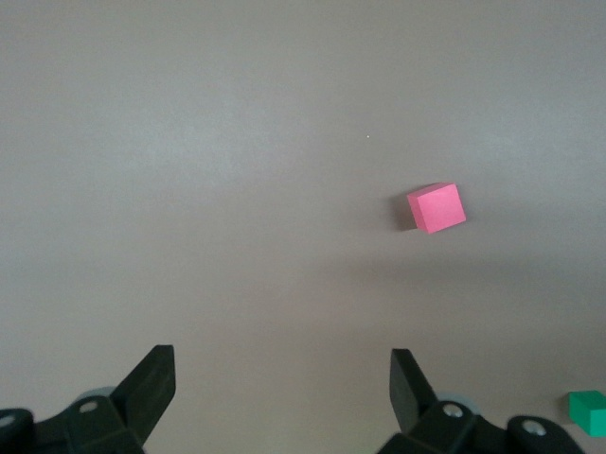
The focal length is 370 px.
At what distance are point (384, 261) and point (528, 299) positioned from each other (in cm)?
25.6

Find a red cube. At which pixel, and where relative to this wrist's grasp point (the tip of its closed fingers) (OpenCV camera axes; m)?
[437,208], offset (0.207, -0.096, 0.381)

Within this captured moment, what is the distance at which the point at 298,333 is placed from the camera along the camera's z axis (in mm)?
647

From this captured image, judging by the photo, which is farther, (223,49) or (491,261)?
(491,261)

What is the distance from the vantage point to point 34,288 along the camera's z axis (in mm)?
651

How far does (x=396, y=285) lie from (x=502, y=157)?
0.27m

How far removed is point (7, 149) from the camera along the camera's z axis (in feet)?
2.01

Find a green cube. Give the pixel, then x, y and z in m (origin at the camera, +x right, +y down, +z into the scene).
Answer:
(589, 410), at (0.471, 0.299, 0.606)

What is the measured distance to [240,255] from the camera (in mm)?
629

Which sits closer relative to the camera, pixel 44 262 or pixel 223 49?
pixel 223 49

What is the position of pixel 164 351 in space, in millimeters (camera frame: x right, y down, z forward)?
(-58, 50, 150)

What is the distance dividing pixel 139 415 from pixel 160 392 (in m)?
0.01

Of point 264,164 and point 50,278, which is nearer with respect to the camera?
point 264,164

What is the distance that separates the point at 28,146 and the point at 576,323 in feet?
3.21

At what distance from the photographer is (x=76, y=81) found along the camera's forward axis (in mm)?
592

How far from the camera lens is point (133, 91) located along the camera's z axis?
1.939ft

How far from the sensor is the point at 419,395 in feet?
0.38

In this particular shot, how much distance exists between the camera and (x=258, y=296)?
0.64 m

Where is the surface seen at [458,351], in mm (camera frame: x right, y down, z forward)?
(269, 212, 642)
